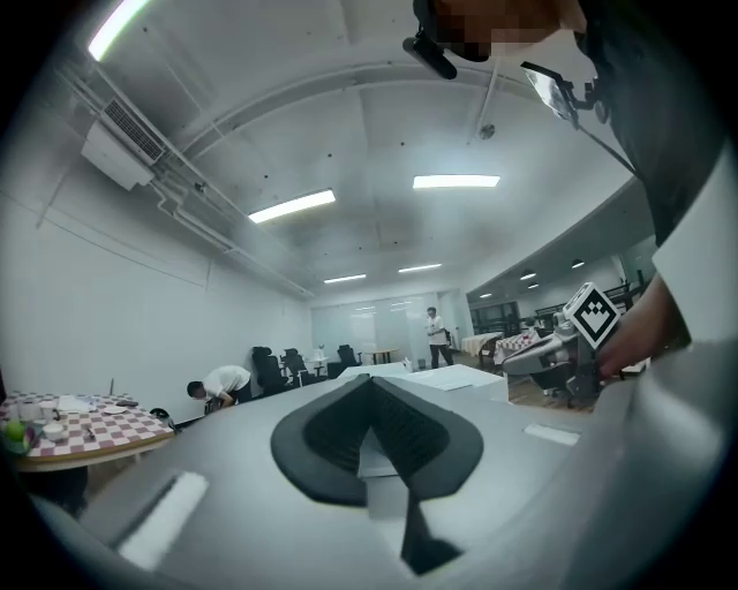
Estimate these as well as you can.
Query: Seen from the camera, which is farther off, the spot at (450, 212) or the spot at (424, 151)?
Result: spot at (450, 212)
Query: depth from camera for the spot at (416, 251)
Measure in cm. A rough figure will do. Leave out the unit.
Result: 606
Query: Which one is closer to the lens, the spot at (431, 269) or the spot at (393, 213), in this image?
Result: spot at (393, 213)
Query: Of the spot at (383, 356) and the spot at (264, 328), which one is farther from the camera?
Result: spot at (383, 356)
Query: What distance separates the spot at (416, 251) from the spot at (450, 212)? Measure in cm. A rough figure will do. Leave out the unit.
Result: 222
